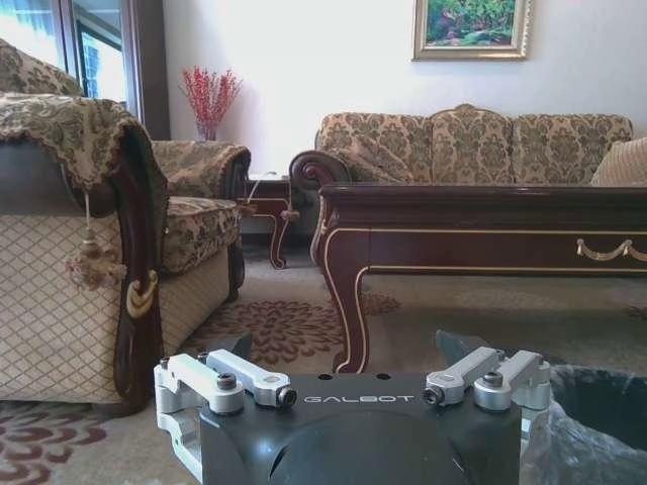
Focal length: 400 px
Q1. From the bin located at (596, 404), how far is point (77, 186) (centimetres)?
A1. 87.6 centimetres.

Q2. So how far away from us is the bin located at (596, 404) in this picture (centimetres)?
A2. 56.9 centimetres.

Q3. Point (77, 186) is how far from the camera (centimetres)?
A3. 66.2 centimetres.

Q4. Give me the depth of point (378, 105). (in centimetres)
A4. 290.4 centimetres.

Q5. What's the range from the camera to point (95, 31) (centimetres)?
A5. 256.6 centimetres.

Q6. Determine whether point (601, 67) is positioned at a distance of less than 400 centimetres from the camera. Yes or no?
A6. Yes.

